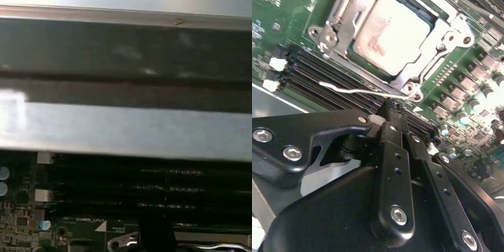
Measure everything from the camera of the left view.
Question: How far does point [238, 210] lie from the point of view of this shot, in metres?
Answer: It's roughly 0.187 m from the lens.

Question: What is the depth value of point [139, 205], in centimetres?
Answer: 18.8 cm.

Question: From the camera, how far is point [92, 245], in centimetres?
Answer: Depth: 18.9 cm.

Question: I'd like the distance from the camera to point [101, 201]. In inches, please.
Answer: About 7.5 in from the camera.

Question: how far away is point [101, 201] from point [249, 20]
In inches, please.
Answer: Just about 6.3 in.

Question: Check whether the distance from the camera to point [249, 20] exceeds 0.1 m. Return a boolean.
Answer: True

